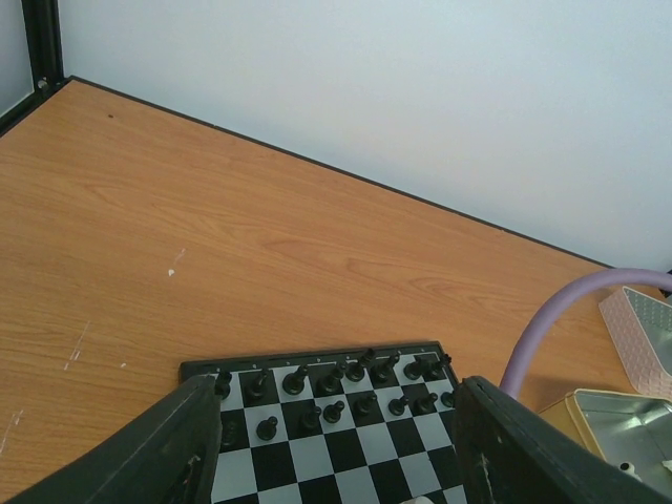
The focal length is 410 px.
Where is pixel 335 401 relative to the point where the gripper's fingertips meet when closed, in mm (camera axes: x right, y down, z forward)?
(1, 98, 272)

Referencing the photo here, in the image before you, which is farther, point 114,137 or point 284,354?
point 114,137

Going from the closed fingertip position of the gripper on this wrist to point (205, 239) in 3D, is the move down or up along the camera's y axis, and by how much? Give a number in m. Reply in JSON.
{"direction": "up", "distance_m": 0.050}

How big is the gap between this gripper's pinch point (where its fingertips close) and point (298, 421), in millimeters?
271

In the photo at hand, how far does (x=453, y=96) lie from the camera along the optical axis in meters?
0.606

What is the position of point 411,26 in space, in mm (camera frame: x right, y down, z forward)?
(104, -300, 541)

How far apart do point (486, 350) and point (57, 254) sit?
19.05 inches

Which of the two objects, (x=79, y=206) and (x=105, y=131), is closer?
(x=79, y=206)

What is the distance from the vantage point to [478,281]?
23.75 inches

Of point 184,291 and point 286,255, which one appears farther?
point 286,255

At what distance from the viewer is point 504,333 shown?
54.8cm

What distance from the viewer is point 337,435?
0.347m

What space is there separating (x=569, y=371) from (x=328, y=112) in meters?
0.502

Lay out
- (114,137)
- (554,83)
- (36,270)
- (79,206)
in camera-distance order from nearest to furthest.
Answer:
(36,270)
(79,206)
(114,137)
(554,83)

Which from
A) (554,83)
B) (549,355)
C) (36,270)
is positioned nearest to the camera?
(36,270)

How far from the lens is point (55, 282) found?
0.360 m

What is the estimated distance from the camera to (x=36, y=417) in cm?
28.8

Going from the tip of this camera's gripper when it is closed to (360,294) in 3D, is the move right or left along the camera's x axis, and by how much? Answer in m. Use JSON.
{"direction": "right", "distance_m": 0.032}

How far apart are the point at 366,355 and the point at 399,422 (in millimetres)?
71

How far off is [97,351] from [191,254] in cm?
13.7

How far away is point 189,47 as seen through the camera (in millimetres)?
567

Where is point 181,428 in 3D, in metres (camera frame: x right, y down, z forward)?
(-0.027, 0.031, 0.073)

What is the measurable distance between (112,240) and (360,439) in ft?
1.008

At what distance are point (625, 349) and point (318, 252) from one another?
483mm

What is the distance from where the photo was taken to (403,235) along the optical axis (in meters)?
0.610

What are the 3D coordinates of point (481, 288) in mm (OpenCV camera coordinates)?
(216, 51, 595)

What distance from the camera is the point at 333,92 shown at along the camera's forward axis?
60.7cm
